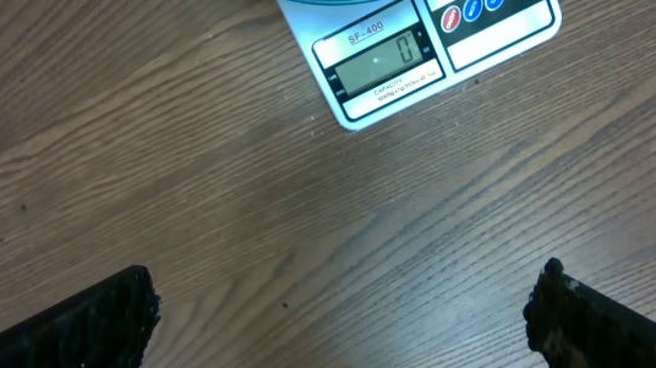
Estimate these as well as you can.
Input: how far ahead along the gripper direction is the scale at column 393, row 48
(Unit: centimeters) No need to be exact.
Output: 18 centimeters
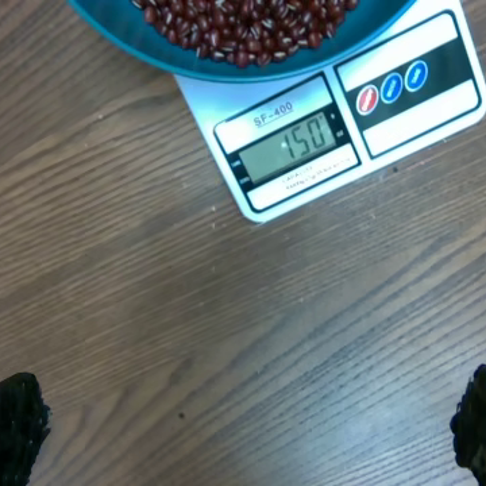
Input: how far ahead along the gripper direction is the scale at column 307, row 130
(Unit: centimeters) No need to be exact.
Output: 18 centimeters
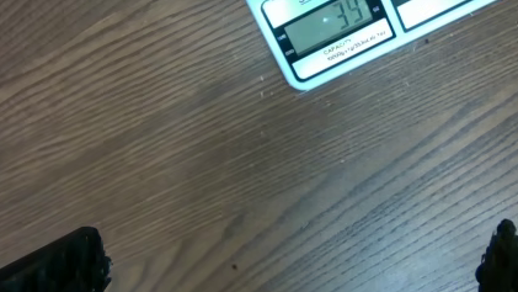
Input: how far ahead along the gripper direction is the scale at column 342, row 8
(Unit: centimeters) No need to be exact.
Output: 18 centimeters
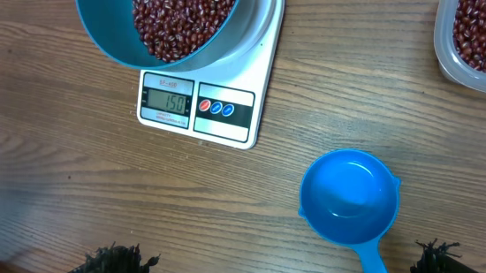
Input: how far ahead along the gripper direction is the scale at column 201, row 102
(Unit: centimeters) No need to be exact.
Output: 25 centimeters
